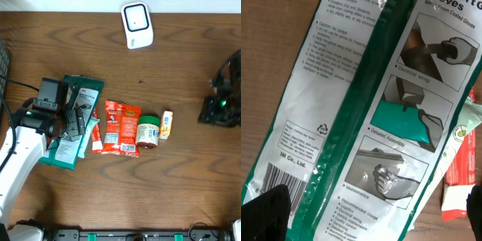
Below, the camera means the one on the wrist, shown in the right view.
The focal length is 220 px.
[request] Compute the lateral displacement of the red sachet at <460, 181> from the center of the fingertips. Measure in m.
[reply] right: 0.072 m
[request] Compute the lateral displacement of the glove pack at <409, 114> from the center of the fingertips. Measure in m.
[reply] right: 0.023 m
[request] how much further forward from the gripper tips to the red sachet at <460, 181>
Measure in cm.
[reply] 7.5 cm
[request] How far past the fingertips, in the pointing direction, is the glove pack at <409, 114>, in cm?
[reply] 6.5 cm
